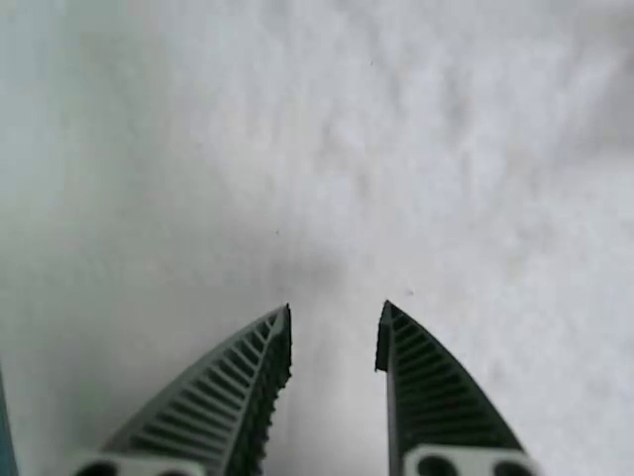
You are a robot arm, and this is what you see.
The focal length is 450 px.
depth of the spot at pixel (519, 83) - 13.7 cm
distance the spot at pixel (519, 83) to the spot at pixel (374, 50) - 4.6 cm
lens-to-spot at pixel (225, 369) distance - 10.1 cm
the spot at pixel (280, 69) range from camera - 15.2 cm
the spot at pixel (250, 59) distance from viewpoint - 15.3 cm
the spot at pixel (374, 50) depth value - 14.5 cm
